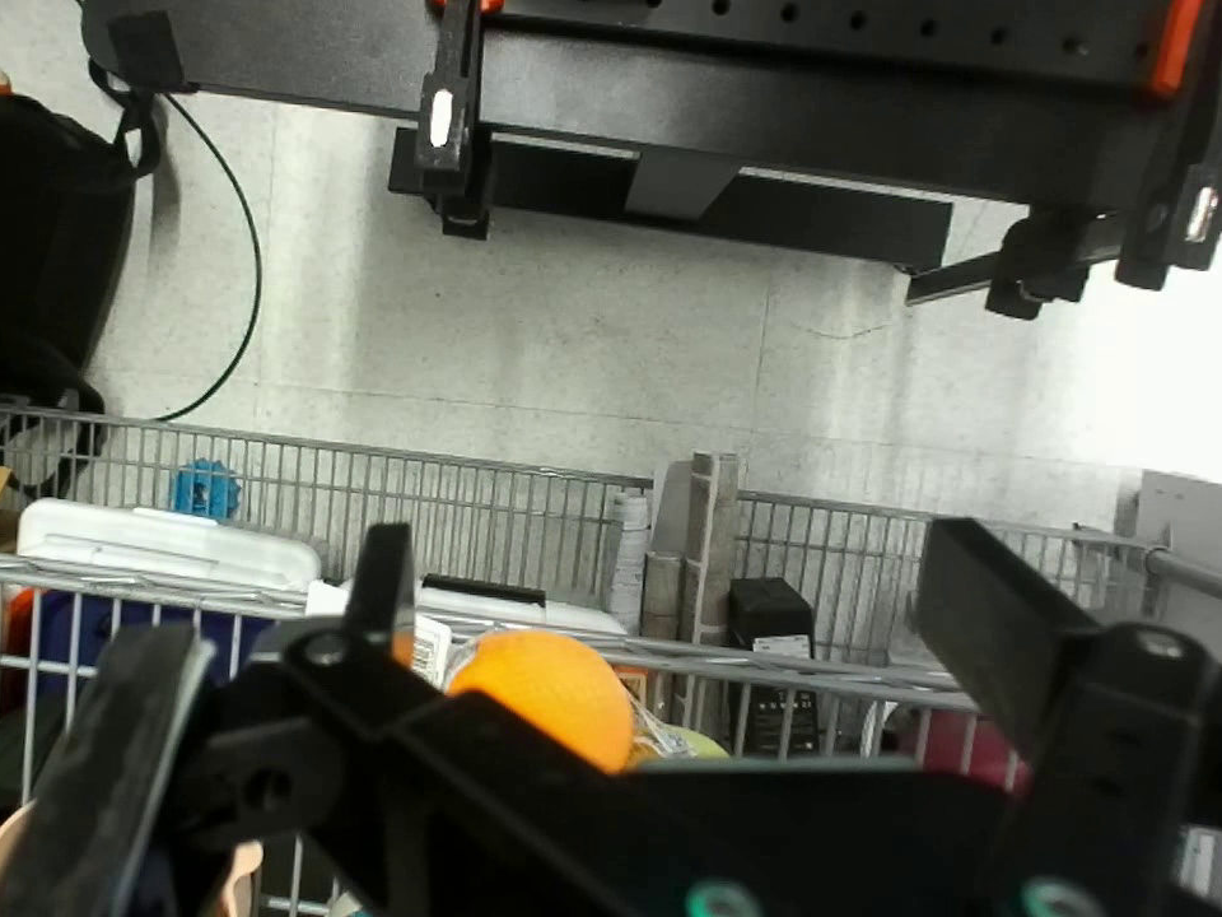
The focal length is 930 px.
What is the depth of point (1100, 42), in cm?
33.5
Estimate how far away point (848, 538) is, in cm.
104.3
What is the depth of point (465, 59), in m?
0.33
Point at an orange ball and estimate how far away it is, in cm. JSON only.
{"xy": [536, 670], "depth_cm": 37.6}
